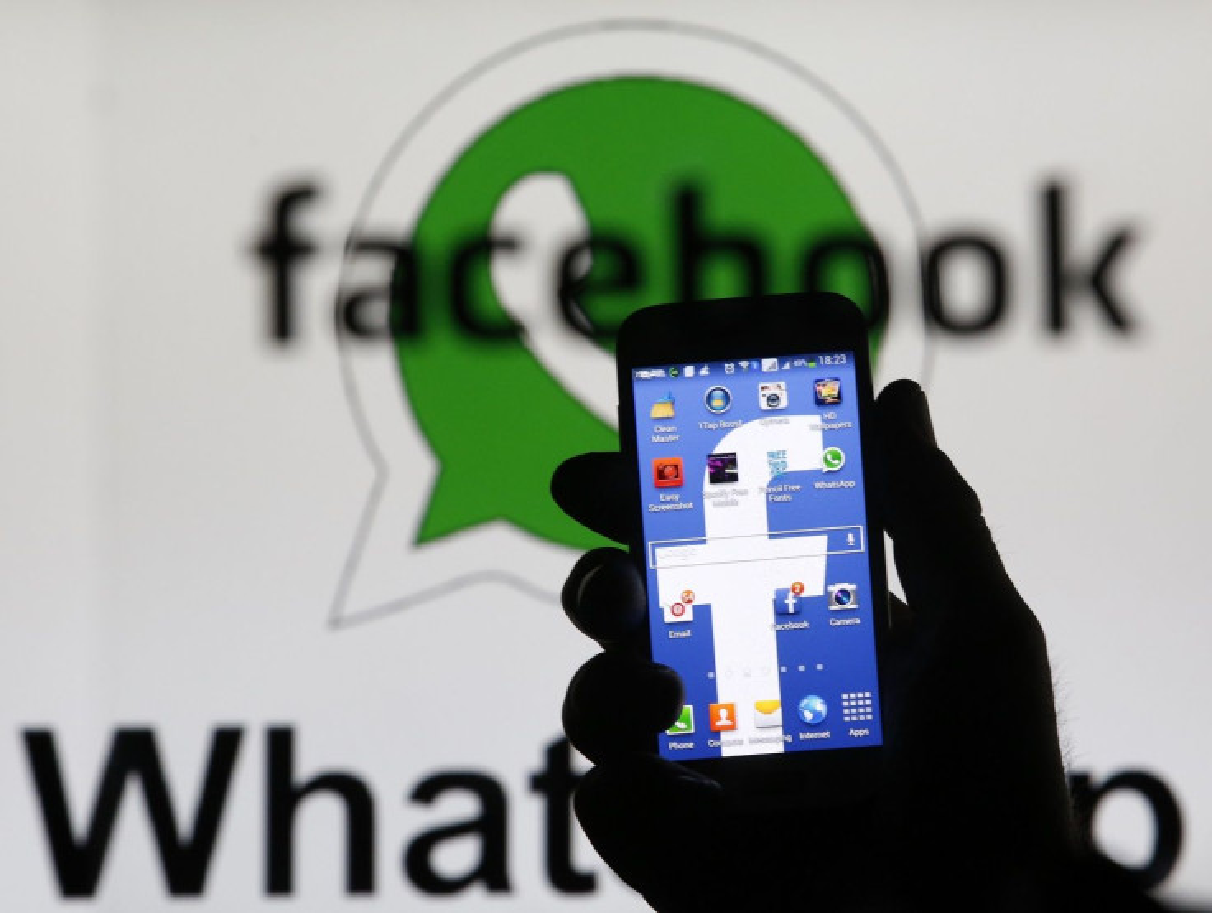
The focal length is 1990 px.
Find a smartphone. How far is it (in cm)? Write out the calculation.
Location: (759, 531)
Endpoints: (735, 299), (789, 783)
Apparent size = sqrt((789 - 735)**2 + (783 - 299)**2) = 487 px
Actual size ~ 13.2 cm
Depth = focal length * actual size / apparent size = 1990 * 13.2 / 487 = 53.9 cm
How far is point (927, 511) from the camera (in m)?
0.52
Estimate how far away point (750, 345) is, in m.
0.54
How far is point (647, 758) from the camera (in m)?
0.52
